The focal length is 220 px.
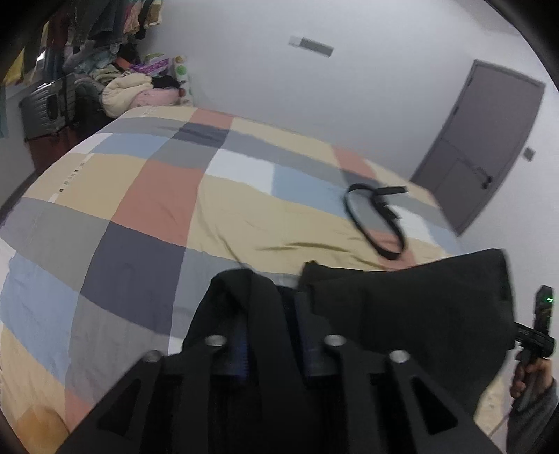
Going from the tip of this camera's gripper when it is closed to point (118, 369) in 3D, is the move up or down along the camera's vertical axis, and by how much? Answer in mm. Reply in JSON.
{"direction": "down", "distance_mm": 110}

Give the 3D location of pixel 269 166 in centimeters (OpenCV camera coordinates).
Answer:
(-2.2, -19.4, 52.2)

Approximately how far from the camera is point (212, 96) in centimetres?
144.0

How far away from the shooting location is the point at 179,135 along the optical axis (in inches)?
21.19

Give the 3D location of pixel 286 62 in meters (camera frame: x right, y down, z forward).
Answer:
(0.066, -1.394, 1.220)

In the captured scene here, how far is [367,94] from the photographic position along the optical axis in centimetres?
133.7

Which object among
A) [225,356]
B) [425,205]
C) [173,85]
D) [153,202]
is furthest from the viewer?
[173,85]

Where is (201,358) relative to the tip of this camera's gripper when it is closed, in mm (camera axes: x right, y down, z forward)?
(-27, 7, -65)

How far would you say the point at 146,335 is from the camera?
201 mm

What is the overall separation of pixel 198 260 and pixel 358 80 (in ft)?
5.937

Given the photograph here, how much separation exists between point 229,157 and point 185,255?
320 mm

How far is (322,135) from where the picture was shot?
5.505ft

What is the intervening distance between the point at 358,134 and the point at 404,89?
2.060ft

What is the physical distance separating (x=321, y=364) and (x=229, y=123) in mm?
801

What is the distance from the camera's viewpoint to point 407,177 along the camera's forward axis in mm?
1854

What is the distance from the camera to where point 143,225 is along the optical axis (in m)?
0.303

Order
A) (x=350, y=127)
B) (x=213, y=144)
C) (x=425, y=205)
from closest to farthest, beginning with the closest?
(x=213, y=144), (x=425, y=205), (x=350, y=127)

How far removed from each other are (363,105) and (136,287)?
192.0cm

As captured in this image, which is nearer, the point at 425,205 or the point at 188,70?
the point at 425,205

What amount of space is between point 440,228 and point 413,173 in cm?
160.1

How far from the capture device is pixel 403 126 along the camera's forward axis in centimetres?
147.7

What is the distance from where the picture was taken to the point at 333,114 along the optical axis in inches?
59.90

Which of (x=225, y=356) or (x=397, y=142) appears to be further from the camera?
(x=397, y=142)

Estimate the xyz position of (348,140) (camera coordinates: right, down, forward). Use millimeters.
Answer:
(628, -916, 1682)

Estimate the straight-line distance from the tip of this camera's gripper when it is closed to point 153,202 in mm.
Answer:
330

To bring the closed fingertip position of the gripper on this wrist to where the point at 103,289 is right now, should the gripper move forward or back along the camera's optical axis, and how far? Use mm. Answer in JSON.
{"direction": "forward", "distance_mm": 82}

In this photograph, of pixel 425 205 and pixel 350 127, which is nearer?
pixel 425 205
